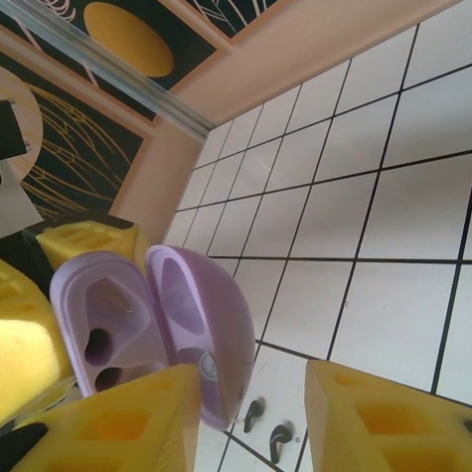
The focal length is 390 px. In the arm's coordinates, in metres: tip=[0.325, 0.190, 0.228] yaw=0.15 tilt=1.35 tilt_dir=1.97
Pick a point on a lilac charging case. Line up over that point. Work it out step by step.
Lilac charging case: at (130, 325)
Going straight down, the gripper lands at: (252, 382)
Error right in the image ≈ -0.013 m
Error up in the image ≈ 0.011 m
Image right, in the arm's axes = (cos(yaw), sin(yaw)) = (cos(0.15), sin(0.15)) = (0.989, 0.149)
Image up, in the arm's axes = (-sin(yaw), cos(yaw)) = (-0.149, 0.989)
Move = error right * image right + error up * image up = -0.013 * (0.989, 0.149) + 0.011 * (-0.149, 0.989) = (-0.014, 0.009) m
New position = tip + move = (0.325, 0.190) + (-0.014, 0.009) = (0.311, 0.199) m
Distance to move = sqrt((-0.014)^2 + 0.009^2) = 0.017 m
Lined up before the move (within 0.02 m)? 0.017 < 0.02, so yes
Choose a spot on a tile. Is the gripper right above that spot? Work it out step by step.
Tile: at (419, 206)
Going straight down, the gripper lands at: (252, 382)
Error right in the image ≈ -0.002 m
Error up in the image ≈ 0.220 m
Image right, in the arm's axes = (cos(yaw), sin(yaw)) = (cos(0.15), sin(0.15)) = (0.989, 0.149)
Image up, in the arm's axes = (-sin(yaw), cos(yaw)) = (-0.149, 0.989)
Move = error right * image right + error up * image up = -0.002 * (0.989, 0.149) + 0.220 * (-0.149, 0.989) = (-0.035, 0.217) m
New position = tip + move = (0.325, 0.190) + (-0.035, 0.217) = (0.290, 0.407) m
Distance to move = sqrt((-0.035)^2 + 0.217^2) = 0.220 m
Lined up (within 0.02 m)? 0.220 >= 0.02, so no
